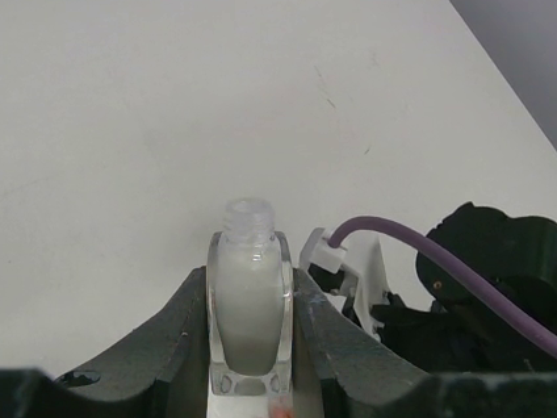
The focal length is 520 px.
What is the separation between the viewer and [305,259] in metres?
0.328

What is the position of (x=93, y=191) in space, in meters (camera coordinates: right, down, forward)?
(-0.166, -0.016, 0.456)

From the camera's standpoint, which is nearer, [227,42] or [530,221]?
[530,221]

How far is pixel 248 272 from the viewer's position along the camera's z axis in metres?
0.112

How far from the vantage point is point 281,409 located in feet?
1.426

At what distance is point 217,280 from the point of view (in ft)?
0.372

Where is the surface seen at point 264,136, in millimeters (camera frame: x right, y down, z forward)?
(-15, -76, 545)

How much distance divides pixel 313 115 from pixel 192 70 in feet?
0.461

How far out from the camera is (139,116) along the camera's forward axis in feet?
1.645

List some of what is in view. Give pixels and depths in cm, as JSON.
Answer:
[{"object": "uncapped pale bottle", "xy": [251, 329], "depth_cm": 11.5}]

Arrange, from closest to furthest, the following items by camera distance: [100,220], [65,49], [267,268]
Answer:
[267,268] < [100,220] < [65,49]

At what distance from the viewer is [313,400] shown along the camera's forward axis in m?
0.085

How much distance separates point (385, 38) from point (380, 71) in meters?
0.056

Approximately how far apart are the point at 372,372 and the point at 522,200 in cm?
63.3

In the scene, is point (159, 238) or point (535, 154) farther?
point (535, 154)

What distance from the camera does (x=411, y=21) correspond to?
27.55 inches

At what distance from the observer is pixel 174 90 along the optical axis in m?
0.527

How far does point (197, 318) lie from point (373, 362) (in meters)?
0.041
